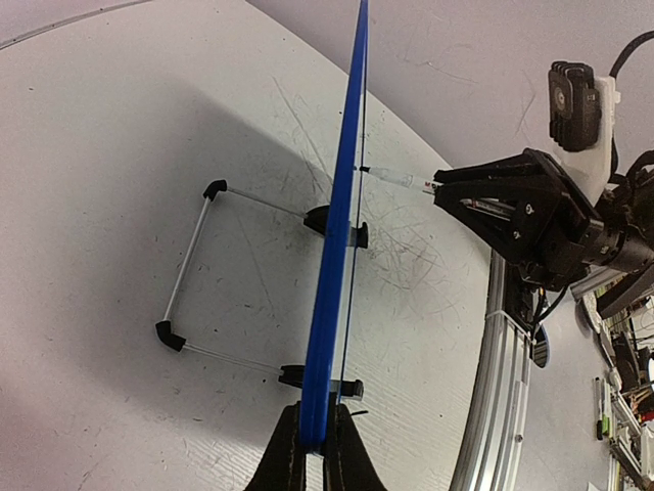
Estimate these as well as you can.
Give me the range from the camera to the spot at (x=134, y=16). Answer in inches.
15.3 in
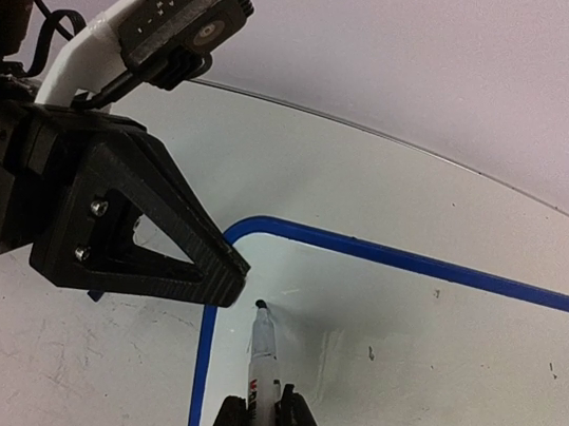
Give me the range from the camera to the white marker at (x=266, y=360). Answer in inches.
4.2 in
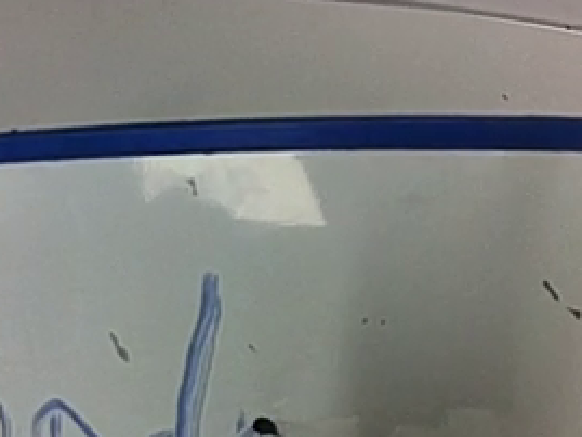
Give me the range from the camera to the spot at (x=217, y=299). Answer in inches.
5.5 in
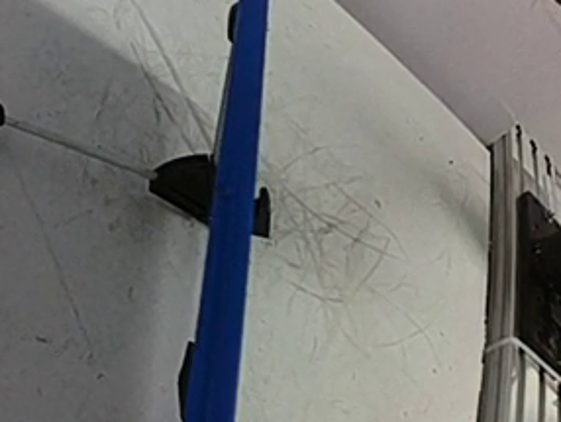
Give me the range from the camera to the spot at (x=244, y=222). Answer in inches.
3.7 in
